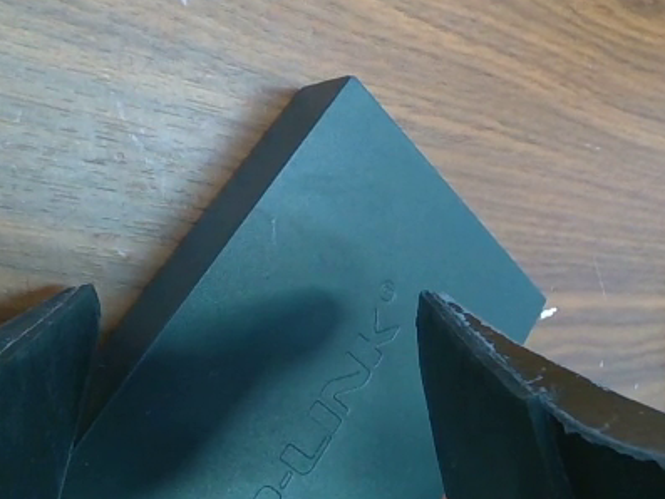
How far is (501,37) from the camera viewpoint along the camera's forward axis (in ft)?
0.746

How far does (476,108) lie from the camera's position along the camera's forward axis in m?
0.223

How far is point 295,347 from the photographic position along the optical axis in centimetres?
16.0

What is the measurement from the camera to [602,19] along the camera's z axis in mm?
259

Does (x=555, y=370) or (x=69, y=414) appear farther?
(x=69, y=414)

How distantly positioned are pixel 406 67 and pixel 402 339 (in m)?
0.085

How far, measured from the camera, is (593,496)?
7.0 centimetres

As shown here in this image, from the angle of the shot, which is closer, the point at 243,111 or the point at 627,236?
the point at 243,111

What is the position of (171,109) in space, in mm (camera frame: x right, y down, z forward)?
(-41, -36, 163)

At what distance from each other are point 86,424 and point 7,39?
8.7 centimetres

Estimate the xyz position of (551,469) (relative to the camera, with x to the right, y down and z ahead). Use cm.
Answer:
(2.6, 2.6, 8.0)

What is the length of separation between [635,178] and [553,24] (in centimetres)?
7.7

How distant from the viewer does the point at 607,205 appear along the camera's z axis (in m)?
0.267

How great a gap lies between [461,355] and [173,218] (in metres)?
0.084

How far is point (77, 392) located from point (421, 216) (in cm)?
9.7

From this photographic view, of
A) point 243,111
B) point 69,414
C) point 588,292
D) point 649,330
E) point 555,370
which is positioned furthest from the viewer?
point 649,330

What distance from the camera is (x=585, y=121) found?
25.6 centimetres

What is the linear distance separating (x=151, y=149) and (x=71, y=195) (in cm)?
2.3

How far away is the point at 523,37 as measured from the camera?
0.766ft

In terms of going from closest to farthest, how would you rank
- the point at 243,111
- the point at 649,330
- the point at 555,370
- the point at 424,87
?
the point at 555,370, the point at 243,111, the point at 424,87, the point at 649,330

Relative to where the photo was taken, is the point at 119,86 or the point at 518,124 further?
the point at 518,124

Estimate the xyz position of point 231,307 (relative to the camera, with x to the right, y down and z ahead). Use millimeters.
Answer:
(-23, 13, 149)

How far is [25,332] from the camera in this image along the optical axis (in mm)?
110
